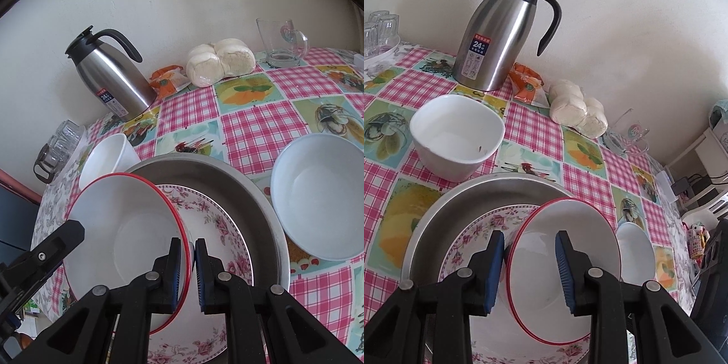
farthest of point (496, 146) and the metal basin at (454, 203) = point (496, 146)
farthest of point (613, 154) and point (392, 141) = point (613, 154)
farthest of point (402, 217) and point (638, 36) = point (638, 36)
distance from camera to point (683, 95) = 51.4cm
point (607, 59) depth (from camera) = 46.0cm
